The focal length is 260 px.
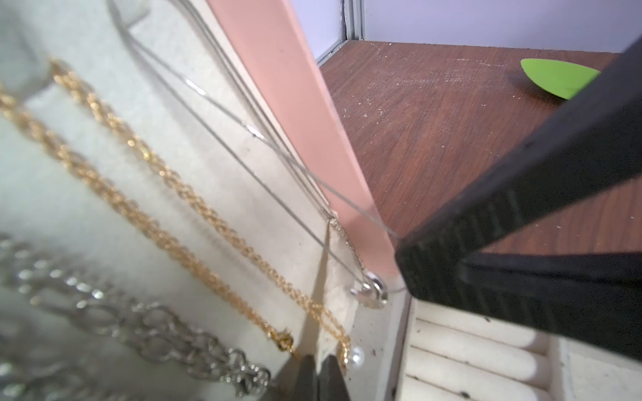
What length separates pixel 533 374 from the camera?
6.31 inches

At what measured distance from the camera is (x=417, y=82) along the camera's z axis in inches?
15.31

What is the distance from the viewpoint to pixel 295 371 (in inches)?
4.54

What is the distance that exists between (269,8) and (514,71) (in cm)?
41.6

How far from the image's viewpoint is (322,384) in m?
0.079

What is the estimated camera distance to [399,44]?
0.478m

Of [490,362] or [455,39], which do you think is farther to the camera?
[455,39]

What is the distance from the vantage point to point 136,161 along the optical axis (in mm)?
68

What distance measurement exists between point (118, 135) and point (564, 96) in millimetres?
424

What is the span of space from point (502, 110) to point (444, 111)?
6.2cm

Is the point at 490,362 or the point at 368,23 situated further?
the point at 368,23

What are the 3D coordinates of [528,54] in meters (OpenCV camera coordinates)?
(0.296, -0.195, 0.386)

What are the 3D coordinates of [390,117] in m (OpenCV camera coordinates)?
(0.092, -0.101, 0.348)

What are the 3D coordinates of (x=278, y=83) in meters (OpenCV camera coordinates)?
(-0.015, -0.037, 0.089)

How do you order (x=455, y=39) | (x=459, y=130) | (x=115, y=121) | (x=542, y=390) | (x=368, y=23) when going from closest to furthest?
(x=115, y=121)
(x=542, y=390)
(x=459, y=130)
(x=455, y=39)
(x=368, y=23)

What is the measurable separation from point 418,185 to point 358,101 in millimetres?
175

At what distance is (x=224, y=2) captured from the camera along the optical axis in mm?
74

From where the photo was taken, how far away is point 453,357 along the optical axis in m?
0.174

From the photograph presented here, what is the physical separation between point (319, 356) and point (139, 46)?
13.5cm

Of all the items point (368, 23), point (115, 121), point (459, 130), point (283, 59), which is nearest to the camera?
point (115, 121)

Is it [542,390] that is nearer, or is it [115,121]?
[115,121]

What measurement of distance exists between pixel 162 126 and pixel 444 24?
568mm

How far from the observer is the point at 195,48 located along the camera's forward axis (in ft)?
0.233
